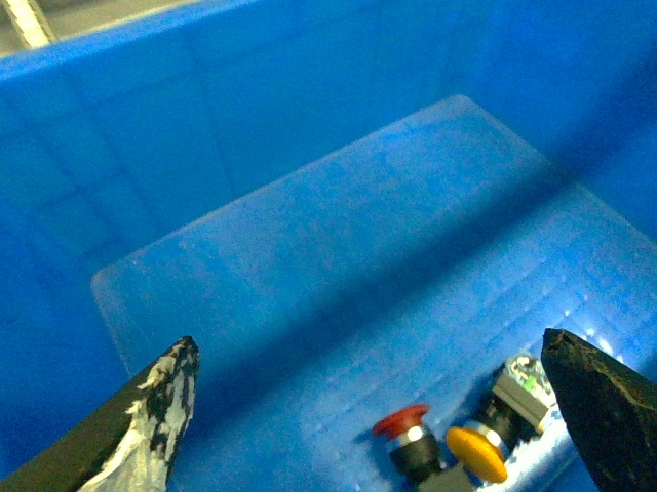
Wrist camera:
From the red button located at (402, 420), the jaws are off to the left as seen in the photo.
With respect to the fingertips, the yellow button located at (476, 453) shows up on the right side of the frame.
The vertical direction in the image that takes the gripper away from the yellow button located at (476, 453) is up.
